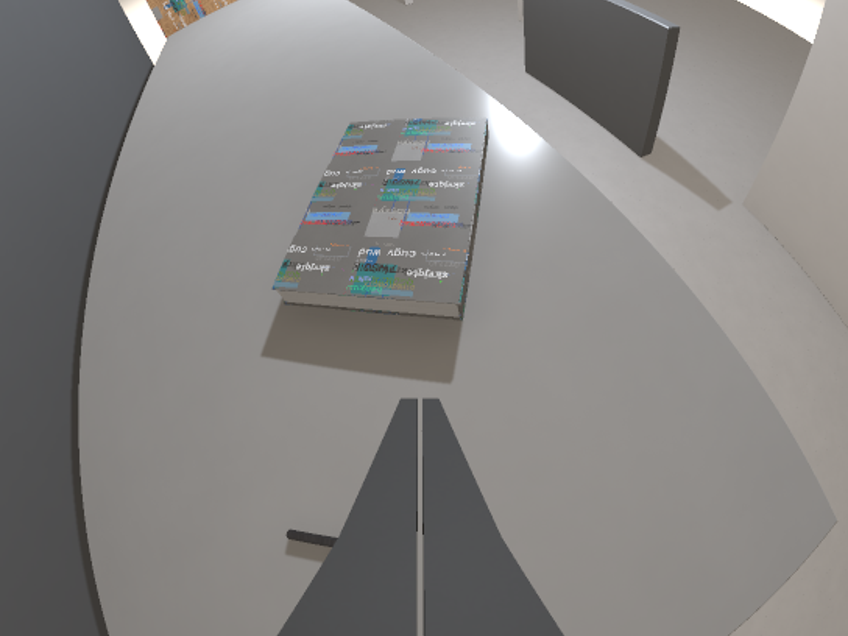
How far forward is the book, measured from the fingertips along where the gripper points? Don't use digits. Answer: twenty-five centimetres
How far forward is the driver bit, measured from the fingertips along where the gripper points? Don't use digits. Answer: seven centimetres
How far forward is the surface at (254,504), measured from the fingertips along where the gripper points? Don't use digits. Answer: ten centimetres
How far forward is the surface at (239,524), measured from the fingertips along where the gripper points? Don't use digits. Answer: nine centimetres
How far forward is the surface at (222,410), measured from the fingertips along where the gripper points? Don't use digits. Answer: sixteen centimetres
